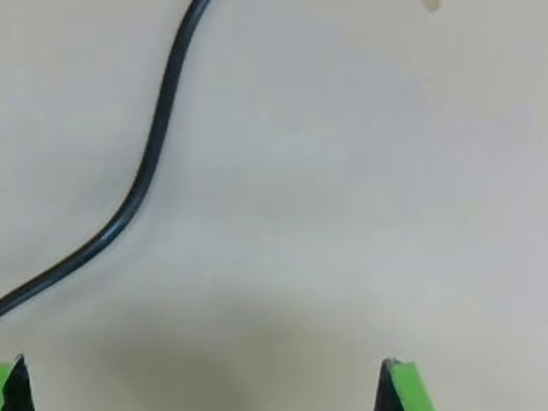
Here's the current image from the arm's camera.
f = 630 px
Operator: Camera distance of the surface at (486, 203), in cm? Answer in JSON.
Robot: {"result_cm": 25.8}
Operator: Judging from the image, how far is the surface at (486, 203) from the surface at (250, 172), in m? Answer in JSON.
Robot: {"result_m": 0.101}
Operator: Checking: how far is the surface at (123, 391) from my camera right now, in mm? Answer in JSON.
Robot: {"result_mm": 249}
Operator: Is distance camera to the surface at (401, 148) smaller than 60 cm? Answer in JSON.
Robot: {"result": true}
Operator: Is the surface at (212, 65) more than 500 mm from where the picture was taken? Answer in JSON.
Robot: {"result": false}
